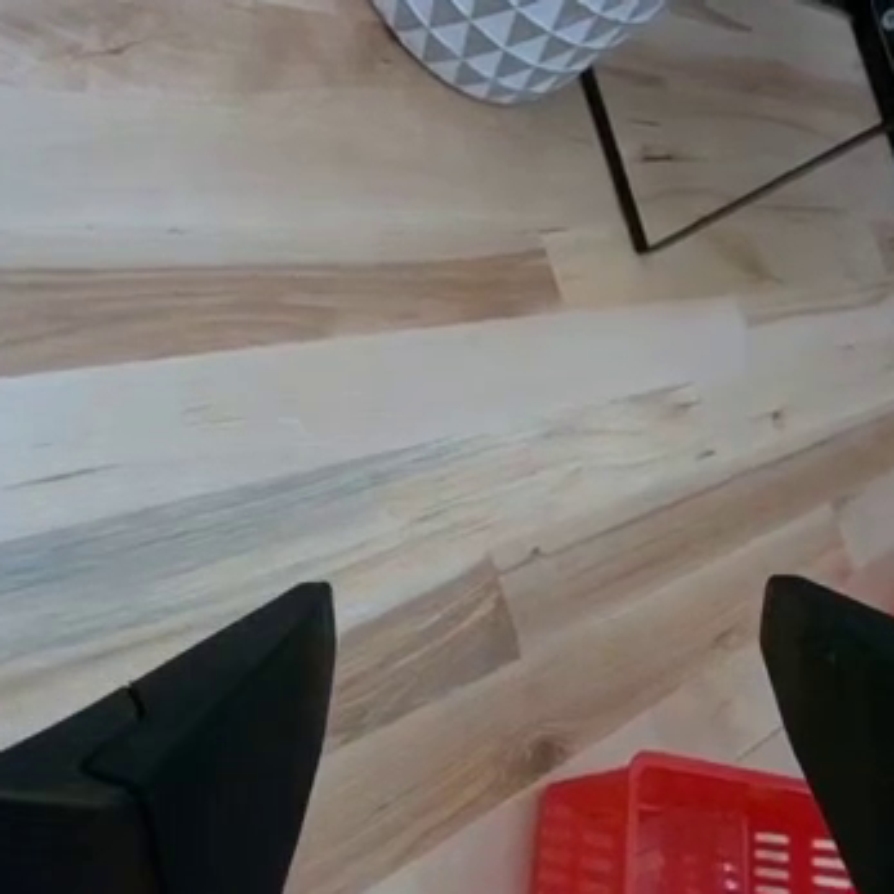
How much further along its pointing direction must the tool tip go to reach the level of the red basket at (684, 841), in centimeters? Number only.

18.1

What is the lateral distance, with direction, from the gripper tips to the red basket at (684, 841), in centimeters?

7.9 right

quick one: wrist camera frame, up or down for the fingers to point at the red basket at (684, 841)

down

